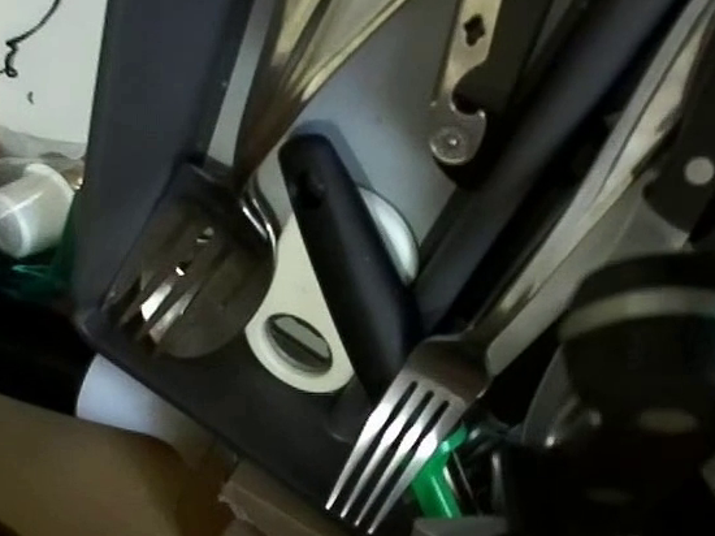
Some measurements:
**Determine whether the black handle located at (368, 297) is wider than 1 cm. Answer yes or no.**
yes

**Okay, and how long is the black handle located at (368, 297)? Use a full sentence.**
A ruler laid along the black handle located at (368, 297) would read about 8.0 cm.

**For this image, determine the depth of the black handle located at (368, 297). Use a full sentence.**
The distance from the camera to the black handle located at (368, 297) comes out to 31.0 cm.

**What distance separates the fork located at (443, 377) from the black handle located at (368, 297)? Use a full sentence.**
As the crow flies, the fork located at (443, 377) to the black handle located at (368, 297) is 3.6 cm.

